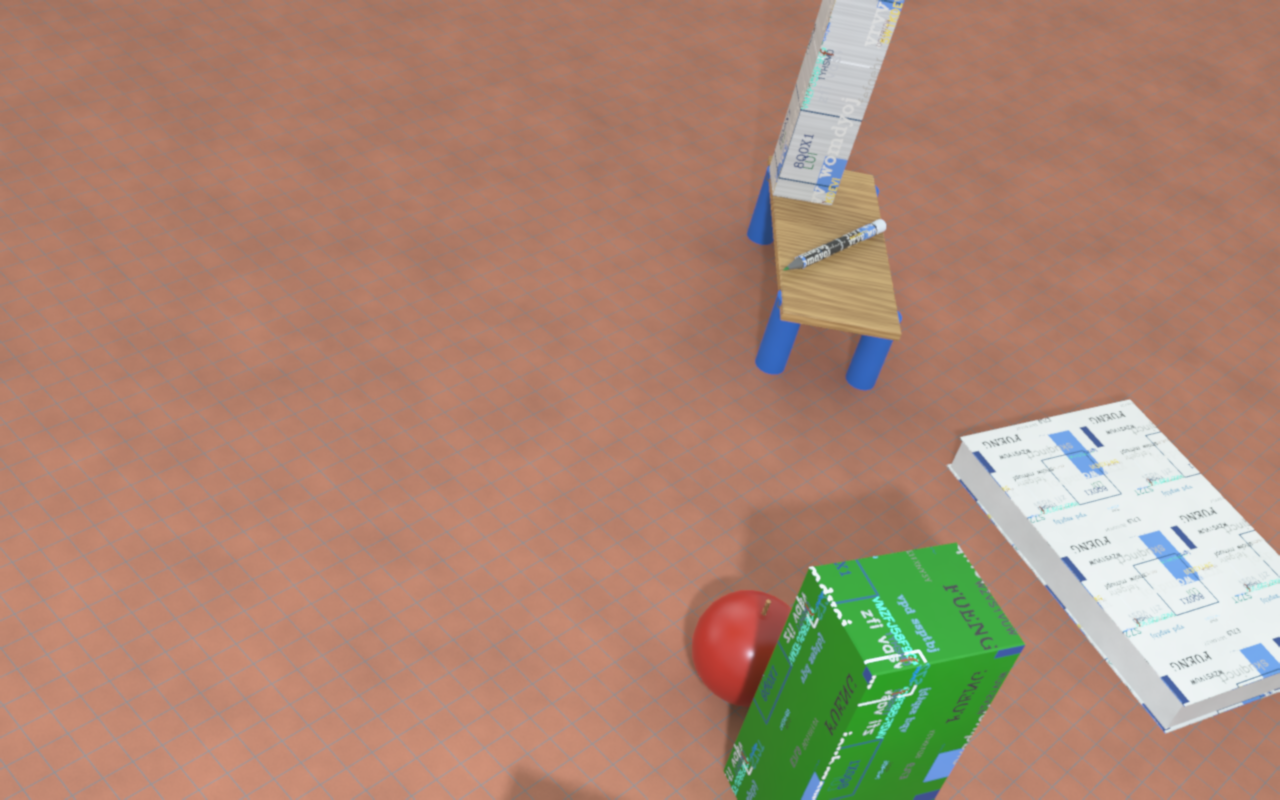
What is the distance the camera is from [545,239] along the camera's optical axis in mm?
1138

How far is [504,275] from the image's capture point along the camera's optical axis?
1096 mm

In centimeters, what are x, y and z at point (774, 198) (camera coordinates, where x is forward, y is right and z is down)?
(113.0, 9.8, -14.7)

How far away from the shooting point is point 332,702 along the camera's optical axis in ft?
2.627

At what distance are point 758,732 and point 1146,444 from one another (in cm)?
42.8

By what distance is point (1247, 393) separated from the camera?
118.1 cm

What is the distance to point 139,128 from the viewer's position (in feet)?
3.719

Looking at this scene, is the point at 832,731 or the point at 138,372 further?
the point at 138,372

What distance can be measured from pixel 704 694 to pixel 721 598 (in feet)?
0.184

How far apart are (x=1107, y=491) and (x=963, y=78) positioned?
58.1cm

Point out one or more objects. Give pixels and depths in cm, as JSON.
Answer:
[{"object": "pen", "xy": [837, 245], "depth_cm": 108.7}]

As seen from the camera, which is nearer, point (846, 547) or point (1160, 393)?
point (846, 547)

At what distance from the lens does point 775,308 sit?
104.7cm

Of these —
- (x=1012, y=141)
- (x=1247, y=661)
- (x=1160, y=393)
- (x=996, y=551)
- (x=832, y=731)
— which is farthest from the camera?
(x=1012, y=141)

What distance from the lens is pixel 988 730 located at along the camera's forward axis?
88.0cm

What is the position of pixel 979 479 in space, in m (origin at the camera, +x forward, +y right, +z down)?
(1.018, 0.223, 0.052)

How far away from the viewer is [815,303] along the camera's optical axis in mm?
1044

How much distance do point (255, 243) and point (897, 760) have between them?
0.577 m
